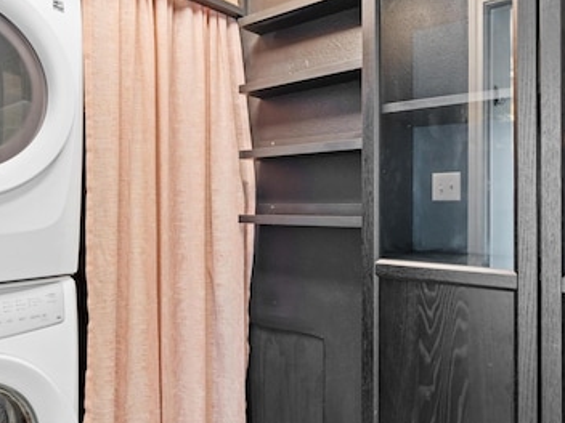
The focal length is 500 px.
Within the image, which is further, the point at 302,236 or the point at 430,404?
the point at 302,236

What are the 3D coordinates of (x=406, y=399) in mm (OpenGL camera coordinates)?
(322, -487, -1292)

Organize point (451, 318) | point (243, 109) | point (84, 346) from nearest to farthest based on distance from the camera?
point (451, 318), point (84, 346), point (243, 109)

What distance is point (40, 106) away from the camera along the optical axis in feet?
4.49

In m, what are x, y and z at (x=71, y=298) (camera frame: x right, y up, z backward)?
(-0.59, -0.25, -1.42)

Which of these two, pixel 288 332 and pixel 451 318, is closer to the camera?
pixel 451 318

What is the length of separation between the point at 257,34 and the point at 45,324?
1.31 m

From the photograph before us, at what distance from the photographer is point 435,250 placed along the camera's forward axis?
4.40 ft

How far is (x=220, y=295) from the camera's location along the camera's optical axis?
1830 millimetres

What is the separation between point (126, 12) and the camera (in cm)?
159

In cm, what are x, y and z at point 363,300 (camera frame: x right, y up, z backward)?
(22, -24, -137)

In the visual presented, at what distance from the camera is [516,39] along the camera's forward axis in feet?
3.61

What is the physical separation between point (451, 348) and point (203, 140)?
3.49ft

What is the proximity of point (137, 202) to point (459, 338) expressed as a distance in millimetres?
1015

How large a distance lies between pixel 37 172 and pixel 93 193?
203 mm

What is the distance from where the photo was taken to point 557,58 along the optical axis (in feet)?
3.45

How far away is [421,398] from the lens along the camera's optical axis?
49.9 inches

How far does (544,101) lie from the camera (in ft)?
3.48

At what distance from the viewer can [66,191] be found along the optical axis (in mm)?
1404

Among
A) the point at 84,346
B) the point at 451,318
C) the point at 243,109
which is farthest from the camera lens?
the point at 243,109

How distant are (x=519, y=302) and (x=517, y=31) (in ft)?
1.96

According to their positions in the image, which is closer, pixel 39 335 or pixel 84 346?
pixel 39 335

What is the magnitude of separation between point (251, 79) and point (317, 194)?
1.86 feet
